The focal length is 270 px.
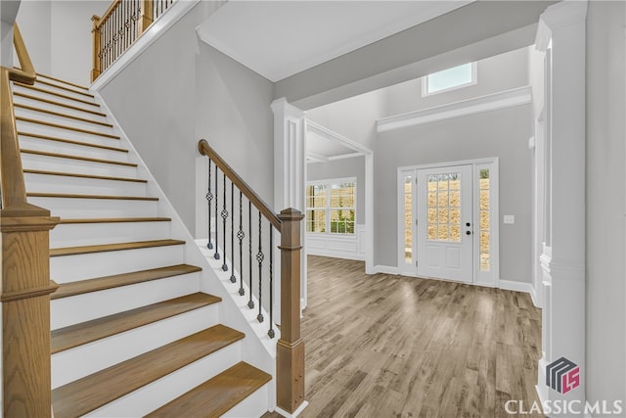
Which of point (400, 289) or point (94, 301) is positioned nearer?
point (94, 301)

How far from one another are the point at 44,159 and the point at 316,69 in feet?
8.27

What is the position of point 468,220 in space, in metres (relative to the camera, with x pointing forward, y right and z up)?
(4.55, 2.57, -0.19)

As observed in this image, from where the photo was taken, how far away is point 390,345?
2.49 metres

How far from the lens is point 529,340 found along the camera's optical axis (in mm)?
2580

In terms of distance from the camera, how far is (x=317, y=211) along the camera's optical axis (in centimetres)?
766

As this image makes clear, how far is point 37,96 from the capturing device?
303 cm

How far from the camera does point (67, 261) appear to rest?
1.66 m

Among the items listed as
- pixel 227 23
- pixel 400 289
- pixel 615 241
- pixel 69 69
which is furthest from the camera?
pixel 69 69

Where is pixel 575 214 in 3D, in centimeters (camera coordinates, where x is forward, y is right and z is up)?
(157, 151, -3)

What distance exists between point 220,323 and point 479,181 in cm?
442

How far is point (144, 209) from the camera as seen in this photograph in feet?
8.13

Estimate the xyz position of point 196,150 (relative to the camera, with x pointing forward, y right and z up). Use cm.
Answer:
(224, -96, 48)

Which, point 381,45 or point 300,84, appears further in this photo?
point 300,84

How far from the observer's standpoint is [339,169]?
7.09m

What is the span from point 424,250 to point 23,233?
510cm

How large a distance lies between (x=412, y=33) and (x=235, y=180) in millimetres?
1784

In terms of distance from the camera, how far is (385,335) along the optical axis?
2.69m

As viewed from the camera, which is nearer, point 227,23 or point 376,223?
point 227,23

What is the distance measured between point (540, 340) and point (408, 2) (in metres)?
3.12

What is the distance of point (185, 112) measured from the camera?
7.63 feet

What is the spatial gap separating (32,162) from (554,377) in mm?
4014

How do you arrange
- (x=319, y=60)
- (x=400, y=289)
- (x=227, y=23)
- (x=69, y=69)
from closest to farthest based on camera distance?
(x=227, y=23) → (x=319, y=60) → (x=400, y=289) → (x=69, y=69)
